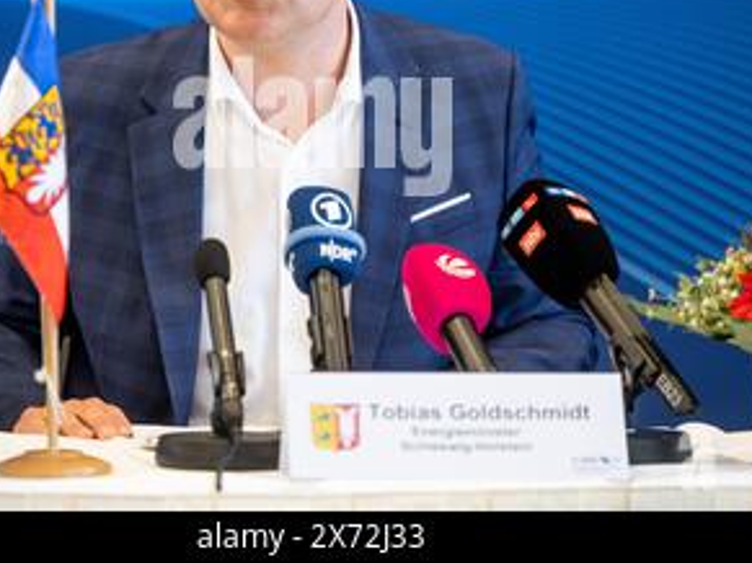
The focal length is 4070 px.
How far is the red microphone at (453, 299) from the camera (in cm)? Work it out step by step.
Edges: (458, 249), (458, 370)
Actual size across the line of sight: about 17.8 cm
Size in pixels = 370 - 249 = 121 px
Depth = focal length * actual size / size in pixels = 4070 * 17.8 / 121 = 598.7 cm
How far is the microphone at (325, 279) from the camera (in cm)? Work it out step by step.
Edges: (325, 185), (325, 371)
Actual size across the line of sight: about 27.5 cm
Size in pixels = 371 - 185 = 186 px
Depth = focal length * actual size / size in pixels = 4070 * 27.5 / 186 = 601.7 cm
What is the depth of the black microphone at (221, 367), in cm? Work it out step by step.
Edges: (217, 238), (217, 473)
Actual size across the line of sight: about 34.3 cm
Size in pixels = 473 - 238 = 235 px
Depth = focal length * actual size / size in pixels = 4070 * 34.3 / 235 = 594.0 cm
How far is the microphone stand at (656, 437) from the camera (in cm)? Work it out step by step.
Edges: (616, 351), (632, 464)
Actual size across the line of sight: about 17.5 cm
Size in pixels = sqrt((632 - 616)^2 + (464 - 351)^2) = 114 px
Depth = focal length * actual size / size in pixels = 4070 * 17.5 / 114 = 624.8 cm
